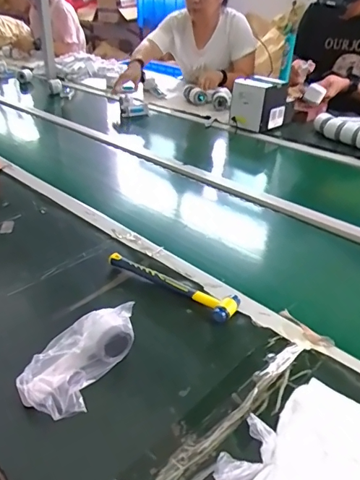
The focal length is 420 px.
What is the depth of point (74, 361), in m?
0.527
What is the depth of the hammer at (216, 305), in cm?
72.5
